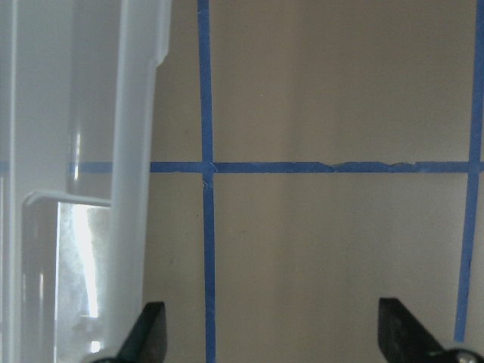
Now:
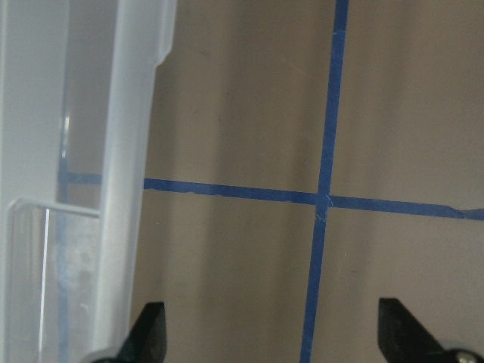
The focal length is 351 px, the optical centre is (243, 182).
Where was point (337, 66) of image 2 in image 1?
[205, 42]
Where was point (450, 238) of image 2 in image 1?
[324, 192]
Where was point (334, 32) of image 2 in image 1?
[198, 12]
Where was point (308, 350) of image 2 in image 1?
[212, 311]
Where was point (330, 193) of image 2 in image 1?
[214, 161]
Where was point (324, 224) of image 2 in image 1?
[211, 189]
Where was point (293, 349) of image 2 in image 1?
[198, 311]
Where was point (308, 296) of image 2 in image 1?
[206, 259]
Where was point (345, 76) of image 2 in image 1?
[213, 51]
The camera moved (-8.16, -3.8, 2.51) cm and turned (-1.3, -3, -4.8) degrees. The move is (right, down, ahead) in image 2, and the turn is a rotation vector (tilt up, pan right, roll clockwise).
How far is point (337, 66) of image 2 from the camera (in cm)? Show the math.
Same point in image 1: (205, 42)
Lens distortion: small
Corrected for the turn = (205, 42) rotated by (1.3, 3, 4.8) degrees = (235, 31)
Disparity in x = 235 - 337 = -102 px
Pixels from centre = 235 - 243 = -8 px
Depth = (focal length · move right - pixels from centre · move ahead) / disparity = (351 · (-8.16) - (-8) · 2.51) / (-102) = (-2864.16 - (-20.08)) / (-102) = -2844.08 / (-102) = 27.9 cm
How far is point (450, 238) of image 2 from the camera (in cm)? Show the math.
Same point in image 1: (324, 192)
Lens distortion: small
Corrected for the turn = (324, 192) rotated by (1.3, 3, 4.8) degrees = (343, 192)
Disparity in x = 343 - 450 = -107 px
Pixels from centre = 343 - 243 = 100 px
Depth = (focal length · move right - pixels from centre · move ahead) / disparity = (351 · (-8.16) - 100 · 2.51) / (-107) = (-2864.16 - 251) / (-107) = -3115.16 / (-107) = 29.1 cm
